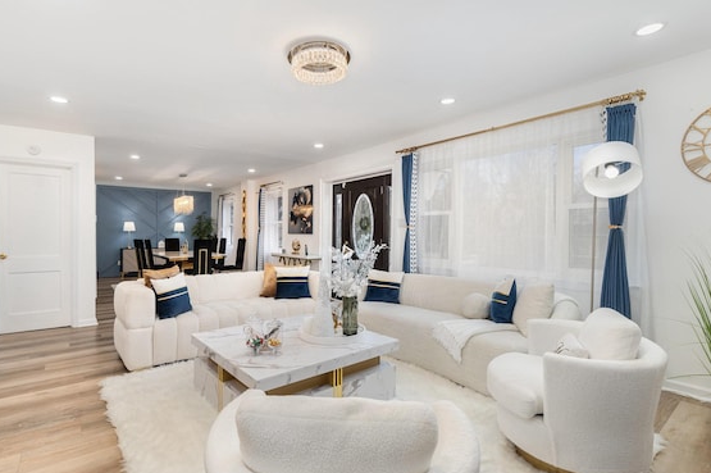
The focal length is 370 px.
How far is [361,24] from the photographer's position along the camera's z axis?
91.6 inches

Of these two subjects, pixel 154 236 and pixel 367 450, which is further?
pixel 154 236

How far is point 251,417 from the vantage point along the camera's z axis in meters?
0.82

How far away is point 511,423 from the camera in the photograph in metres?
2.06

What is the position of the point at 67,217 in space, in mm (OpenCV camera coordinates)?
(-3817, -252, 4725)

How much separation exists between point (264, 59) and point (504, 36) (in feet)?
5.57

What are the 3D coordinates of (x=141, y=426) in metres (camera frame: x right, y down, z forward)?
(-1.37, 1.21, 2.28)

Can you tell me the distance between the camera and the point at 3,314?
4342 mm

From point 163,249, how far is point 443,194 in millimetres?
7950

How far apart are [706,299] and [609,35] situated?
2.05 m

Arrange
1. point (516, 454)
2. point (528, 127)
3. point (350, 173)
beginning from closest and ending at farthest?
point (516, 454) < point (528, 127) < point (350, 173)

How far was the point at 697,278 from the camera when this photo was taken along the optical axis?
2871mm

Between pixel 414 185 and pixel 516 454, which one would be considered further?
pixel 414 185

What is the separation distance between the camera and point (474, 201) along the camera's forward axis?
4150 millimetres

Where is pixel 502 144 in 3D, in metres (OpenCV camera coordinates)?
(1.53, -0.96, 3.93)

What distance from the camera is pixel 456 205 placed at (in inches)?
170

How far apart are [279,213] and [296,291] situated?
3728mm

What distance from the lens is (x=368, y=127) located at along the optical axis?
458 centimetres

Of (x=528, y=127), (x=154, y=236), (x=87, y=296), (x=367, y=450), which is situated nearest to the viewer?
(x=367, y=450)

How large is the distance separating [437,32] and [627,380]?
223 centimetres

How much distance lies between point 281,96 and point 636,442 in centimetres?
356

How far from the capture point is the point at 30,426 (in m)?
2.27

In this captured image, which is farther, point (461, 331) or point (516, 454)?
point (461, 331)
